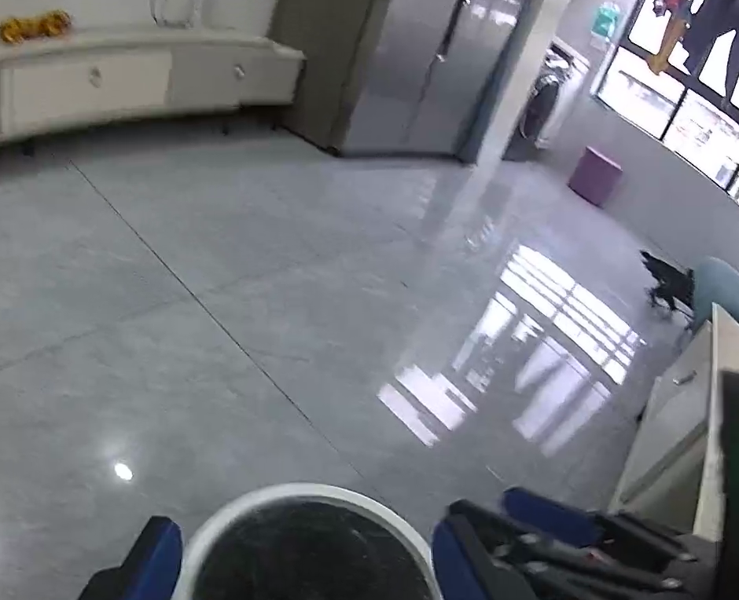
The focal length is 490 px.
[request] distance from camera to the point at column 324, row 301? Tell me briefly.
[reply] Close to 3.7 feet.
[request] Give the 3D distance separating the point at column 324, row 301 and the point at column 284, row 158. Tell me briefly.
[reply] About 2.9 feet apart.
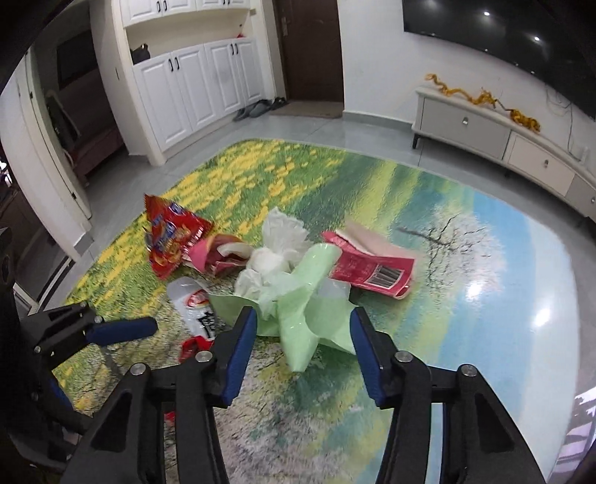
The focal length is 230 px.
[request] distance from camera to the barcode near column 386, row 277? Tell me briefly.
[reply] Close to 0.5 feet.
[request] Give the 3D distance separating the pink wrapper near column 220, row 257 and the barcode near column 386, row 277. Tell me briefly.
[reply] About 0.4 feet apart.
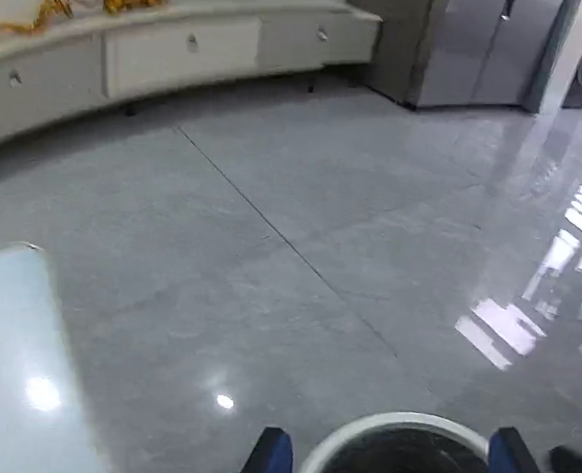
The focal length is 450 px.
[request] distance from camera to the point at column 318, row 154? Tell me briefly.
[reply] Close to 4.8 feet.
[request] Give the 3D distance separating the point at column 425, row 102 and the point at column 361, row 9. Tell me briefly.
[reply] About 1.9 feet apart.
